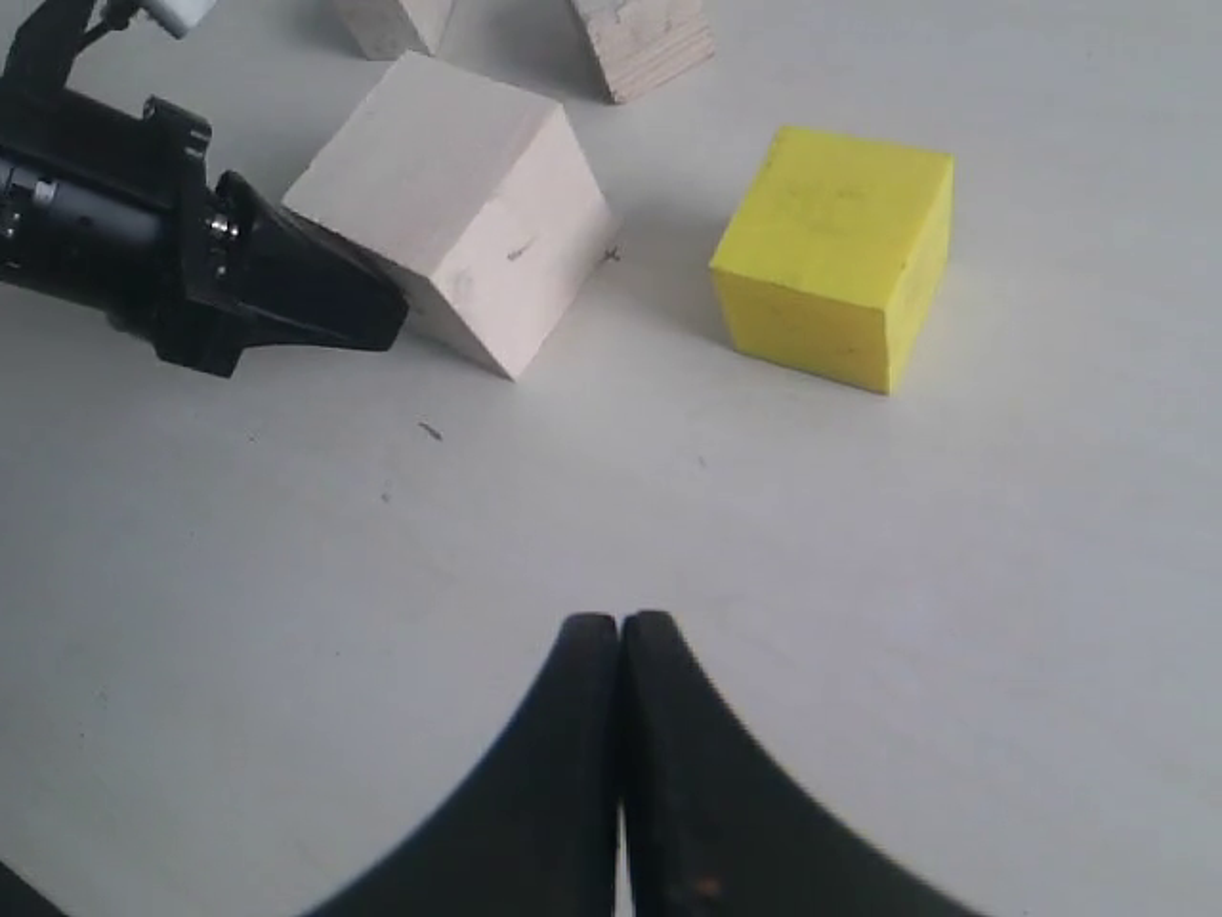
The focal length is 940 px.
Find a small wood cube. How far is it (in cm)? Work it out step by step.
Location: (455, 172)
Edges: (356, 111), (577, 290)
Apparent size = √((577 − 356)² + (290 − 111)²) = 284 px
Real size ≈ 10.8 cm
Depth = focal length × real size / apparent size = 940 × 10.8 / 284 = 35.7 cm
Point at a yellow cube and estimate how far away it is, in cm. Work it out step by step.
Location: (829, 258)
Edges: (798, 367), (864, 140)
Apparent size = √((864 − 798)² + (367 − 140)²) = 236 px
Real size ≈ 8.0 cm
Depth = focal length × real size / apparent size = 940 × 8.0 / 236 = 31.9 cm
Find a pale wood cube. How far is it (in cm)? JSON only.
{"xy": [388, 27], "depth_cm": 47.3}
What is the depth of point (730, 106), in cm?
41.1
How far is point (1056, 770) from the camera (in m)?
0.276
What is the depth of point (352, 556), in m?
0.376
